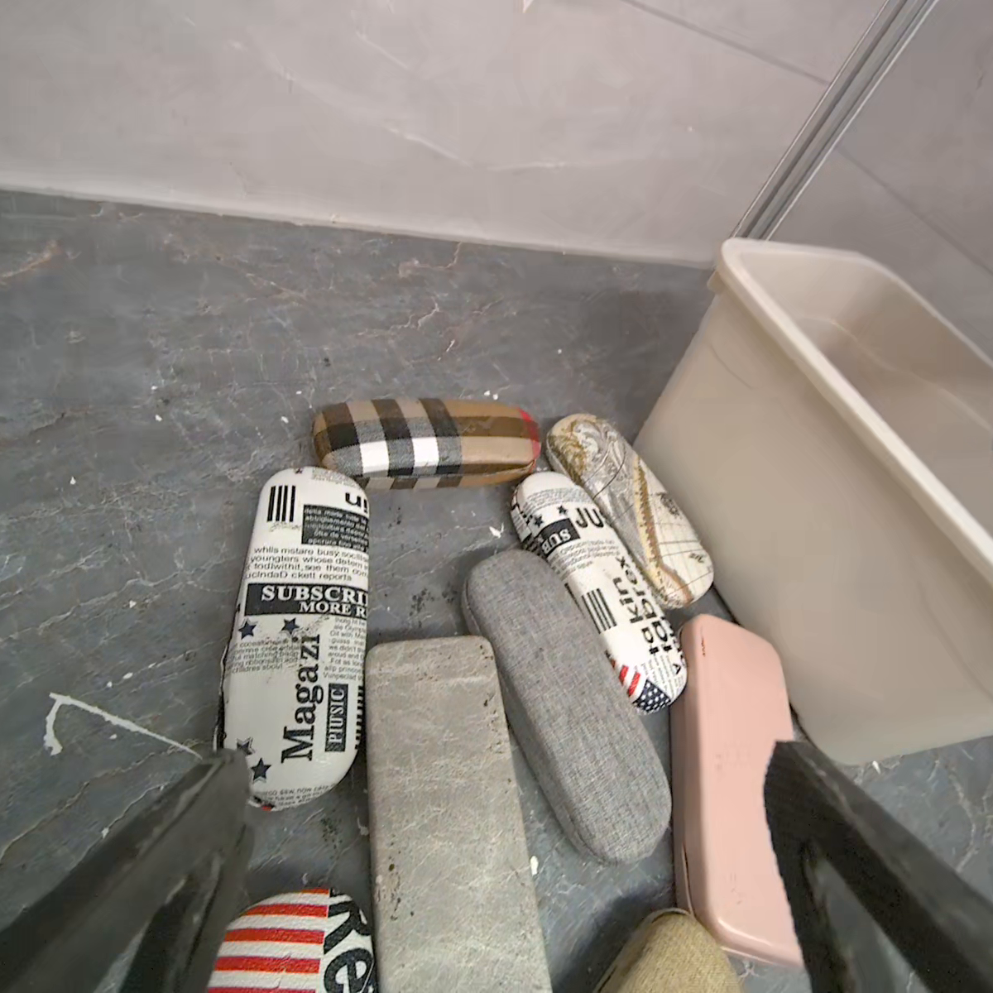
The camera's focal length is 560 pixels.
Question: What's the remaining forward stroke to the grey case @ (x=571, y=715) (inches)? Answer in JSON.
Answer: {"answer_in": 5.6}

Question: How much left-right adjustment before the fingers are lined up with the grey case @ (x=571, y=715) (inches)? Answer in JSON. Positive means right.
Answer: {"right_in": 1.2}

